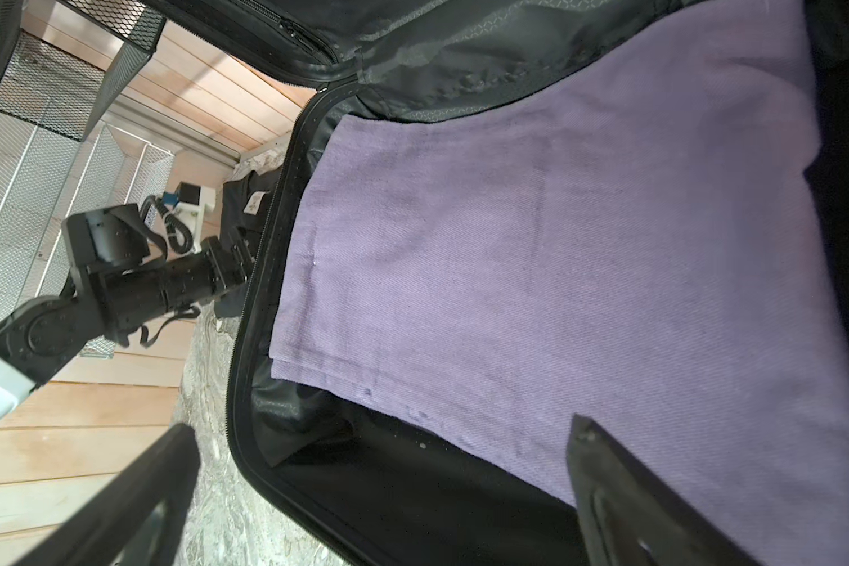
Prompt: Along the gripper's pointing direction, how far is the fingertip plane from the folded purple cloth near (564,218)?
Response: about 5.7 inches

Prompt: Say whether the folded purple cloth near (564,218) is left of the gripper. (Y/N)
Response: N

